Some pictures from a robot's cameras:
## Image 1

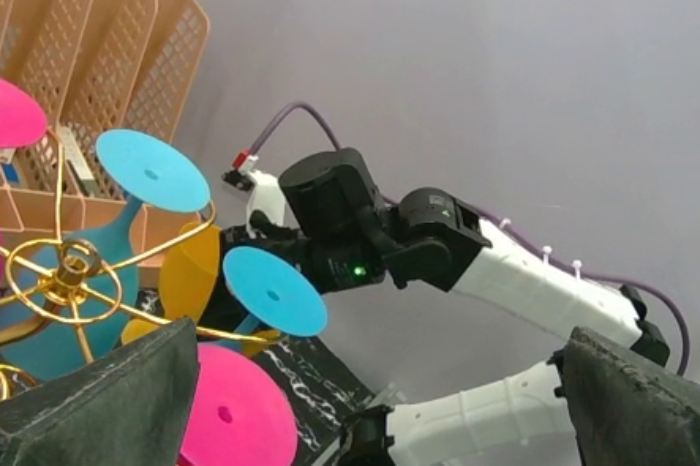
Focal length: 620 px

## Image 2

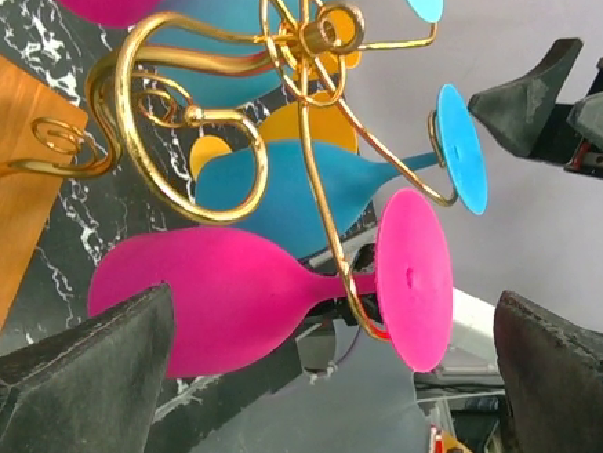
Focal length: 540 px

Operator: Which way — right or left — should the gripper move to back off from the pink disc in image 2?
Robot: left
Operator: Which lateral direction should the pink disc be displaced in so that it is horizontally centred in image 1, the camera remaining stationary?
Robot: right
